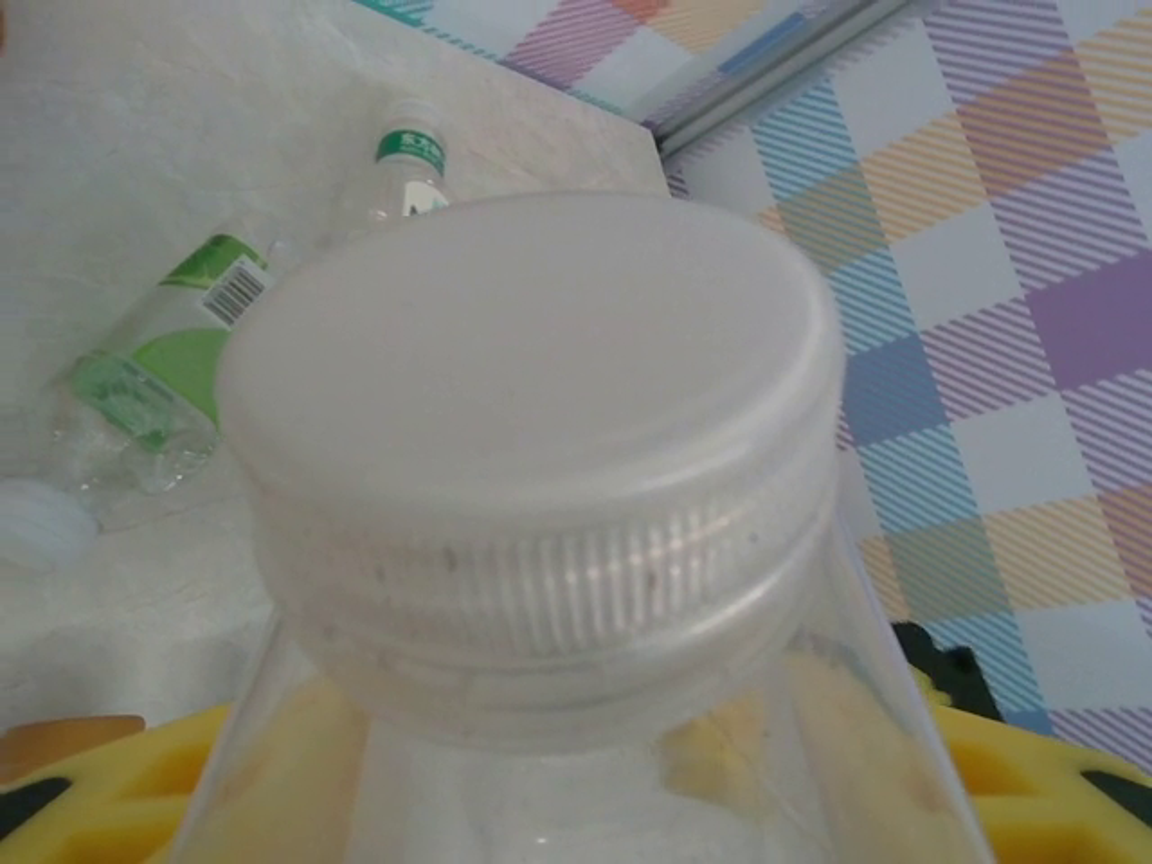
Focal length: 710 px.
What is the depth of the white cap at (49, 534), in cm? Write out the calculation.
Physical size ≈ 2.7 cm
Edge pixels: (49, 486), (49, 569)
Apparent size = 569 - 486 = 83 px
Depth = focal length × physical size / apparent size = 710 × 2.7 / 83 = 23.1 cm
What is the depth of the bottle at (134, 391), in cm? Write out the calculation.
Physical size ≈ 5.5 cm
Edge pixels: (95, 349), (202, 464)
Apparent size = √((202 - 95)² + (464 - 349)²) = 157 px
Depth = focal length × physical size / apparent size = 710 × 5.5 / 157 = 24.9 cm
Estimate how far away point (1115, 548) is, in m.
0.572
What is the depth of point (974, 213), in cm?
61.6
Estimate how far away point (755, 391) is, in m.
0.065
